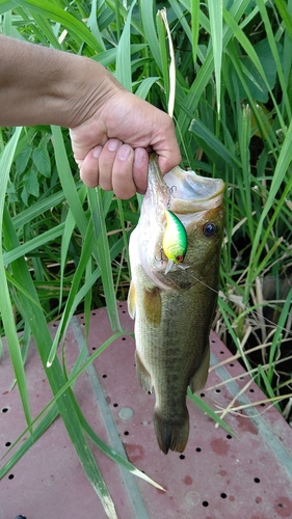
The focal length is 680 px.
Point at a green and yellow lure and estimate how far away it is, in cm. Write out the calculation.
Position in the image: (174, 239)
Endpoints: (170, 211), (176, 263)
Size in pixels = sqrt((176 - 170)^2 + (263 - 211)^2) = 52 px
Physical size ≈ 6.2 cm
Depth = focal length * physical size / size in pixels = 680 * 6.2 / 52 = 81.1 cm
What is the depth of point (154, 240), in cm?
88.0
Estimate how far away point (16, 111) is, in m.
0.83
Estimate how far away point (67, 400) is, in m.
1.00
